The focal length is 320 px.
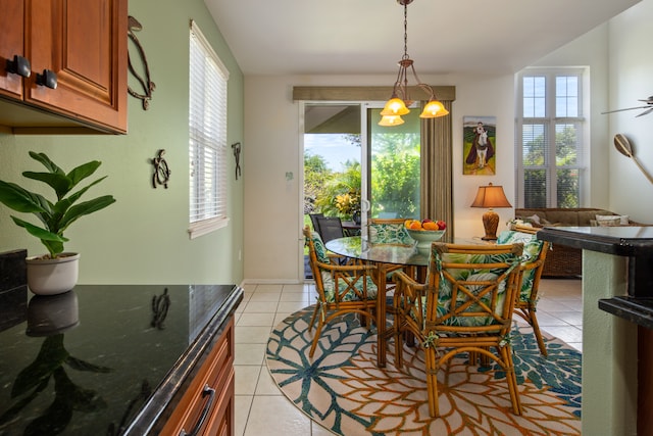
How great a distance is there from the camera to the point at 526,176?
5328 mm

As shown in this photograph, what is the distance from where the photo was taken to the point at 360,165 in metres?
4.40

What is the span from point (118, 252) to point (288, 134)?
3.12 m

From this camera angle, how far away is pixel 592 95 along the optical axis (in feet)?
17.5

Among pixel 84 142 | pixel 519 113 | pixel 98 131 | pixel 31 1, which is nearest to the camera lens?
pixel 31 1

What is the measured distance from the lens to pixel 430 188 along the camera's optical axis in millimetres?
4305

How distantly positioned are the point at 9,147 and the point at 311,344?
2.12m

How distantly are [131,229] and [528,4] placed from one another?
3489 millimetres

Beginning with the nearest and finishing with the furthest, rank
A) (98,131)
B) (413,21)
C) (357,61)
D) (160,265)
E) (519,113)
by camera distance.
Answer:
(98,131)
(160,265)
(413,21)
(357,61)
(519,113)

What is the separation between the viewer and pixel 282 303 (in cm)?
353

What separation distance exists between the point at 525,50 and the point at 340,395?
13.2ft

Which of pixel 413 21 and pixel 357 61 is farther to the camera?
pixel 357 61

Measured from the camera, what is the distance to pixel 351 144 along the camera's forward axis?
174 inches

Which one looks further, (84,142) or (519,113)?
(519,113)

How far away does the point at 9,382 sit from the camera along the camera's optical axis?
1.70ft

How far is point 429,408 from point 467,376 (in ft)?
1.77

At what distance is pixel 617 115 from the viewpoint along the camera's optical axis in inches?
205

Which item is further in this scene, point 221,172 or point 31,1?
point 221,172

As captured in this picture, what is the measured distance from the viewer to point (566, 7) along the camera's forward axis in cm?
283

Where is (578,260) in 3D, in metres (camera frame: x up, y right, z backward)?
(-0.58, 3.41, -4.38)

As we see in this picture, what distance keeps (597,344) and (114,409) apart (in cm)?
101

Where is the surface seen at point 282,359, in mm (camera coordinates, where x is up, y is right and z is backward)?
(-1001, -313, -2279)

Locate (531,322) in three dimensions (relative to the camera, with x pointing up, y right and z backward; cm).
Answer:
(-73, 144, -228)
